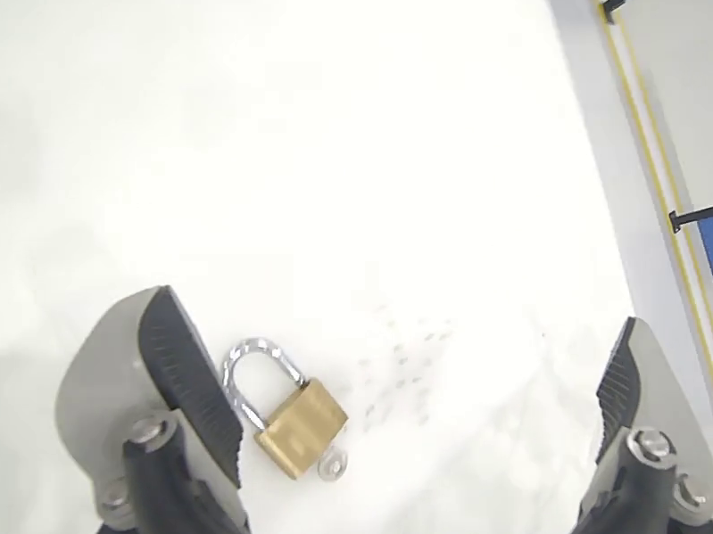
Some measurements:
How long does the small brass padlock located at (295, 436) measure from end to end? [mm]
78
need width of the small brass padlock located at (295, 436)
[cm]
3.8
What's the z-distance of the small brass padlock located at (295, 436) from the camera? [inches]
9.2
